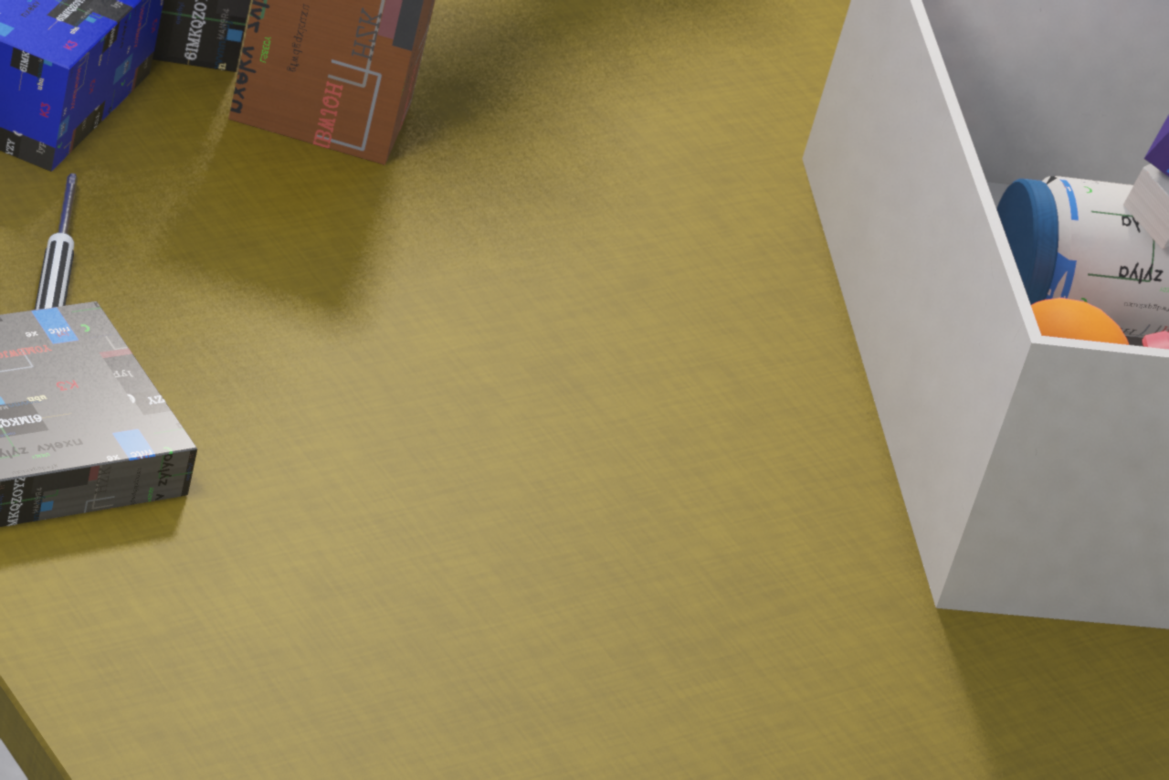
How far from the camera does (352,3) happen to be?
7.196 ft

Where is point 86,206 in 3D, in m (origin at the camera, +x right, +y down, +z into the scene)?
(-0.266, -0.098, 2.153)

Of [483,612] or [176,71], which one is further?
[176,71]

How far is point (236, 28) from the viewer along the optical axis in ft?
7.454

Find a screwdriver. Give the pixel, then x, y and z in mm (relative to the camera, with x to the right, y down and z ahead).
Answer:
(58, 256), at (-272, -69, 2088)

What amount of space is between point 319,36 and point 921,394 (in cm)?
39.2

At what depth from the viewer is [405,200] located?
7.303 feet

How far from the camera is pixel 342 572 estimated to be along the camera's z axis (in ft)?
6.425

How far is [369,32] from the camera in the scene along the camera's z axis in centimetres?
220.2

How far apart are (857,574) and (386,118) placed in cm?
39.3

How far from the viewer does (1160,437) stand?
1.990 metres

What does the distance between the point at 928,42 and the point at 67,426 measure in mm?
519

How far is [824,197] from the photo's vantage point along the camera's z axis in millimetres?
2302

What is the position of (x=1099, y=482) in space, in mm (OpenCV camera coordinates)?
(256, 46, 2003)

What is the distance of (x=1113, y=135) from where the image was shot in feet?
7.753

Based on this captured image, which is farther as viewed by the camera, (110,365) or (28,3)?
(28,3)

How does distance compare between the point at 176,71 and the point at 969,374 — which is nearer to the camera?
the point at 969,374

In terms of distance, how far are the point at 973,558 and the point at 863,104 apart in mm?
332
